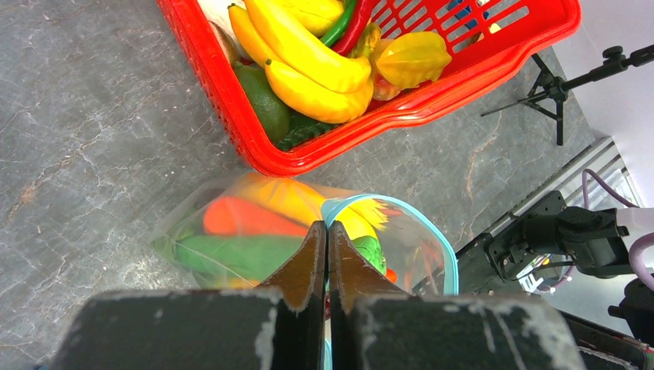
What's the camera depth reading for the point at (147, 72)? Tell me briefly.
Estimated at 38.4 centimeters.
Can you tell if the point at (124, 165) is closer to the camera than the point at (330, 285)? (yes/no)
No.
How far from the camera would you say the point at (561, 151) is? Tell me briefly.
Estimated at 61.8 centimeters.
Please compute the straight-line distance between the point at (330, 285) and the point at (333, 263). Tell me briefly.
Around 1.3 centimeters, point to point.
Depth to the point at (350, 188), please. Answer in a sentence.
It's roughly 45.8 centimeters from the lens.
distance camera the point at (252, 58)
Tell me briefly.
Looks like 32.6 centimeters.
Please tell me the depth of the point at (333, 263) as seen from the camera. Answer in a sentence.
The point at (333, 263) sits about 9.6 centimeters away.
